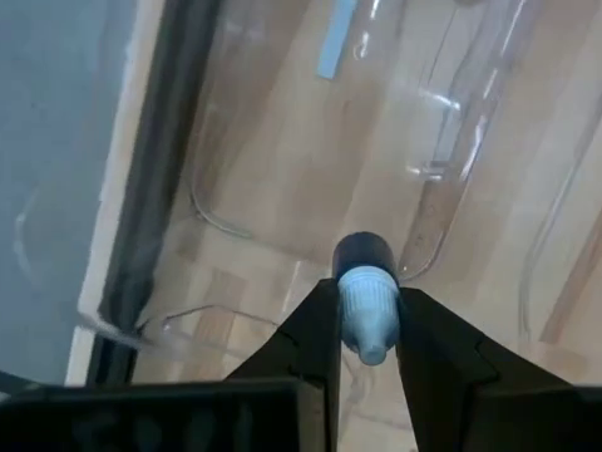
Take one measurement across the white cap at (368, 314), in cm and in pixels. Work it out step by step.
Actual span ≈ 2.4 cm
Edge pixels: (368, 266), (368, 364)
Span in pixels = 364 − 266 = 98 px
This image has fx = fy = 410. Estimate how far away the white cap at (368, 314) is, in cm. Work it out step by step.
Depth = focal length × actual span ÷ span in pixels = 410 × 2.4 ÷ 98 = 10.0 cm
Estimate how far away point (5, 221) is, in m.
0.241
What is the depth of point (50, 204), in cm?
23.6
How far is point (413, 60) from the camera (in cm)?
20.8
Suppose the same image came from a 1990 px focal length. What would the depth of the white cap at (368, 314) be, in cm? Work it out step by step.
Depth = focal length × actual span ÷ span in pixels = 1990 × 2.4 ÷ 98 = 48.7 cm
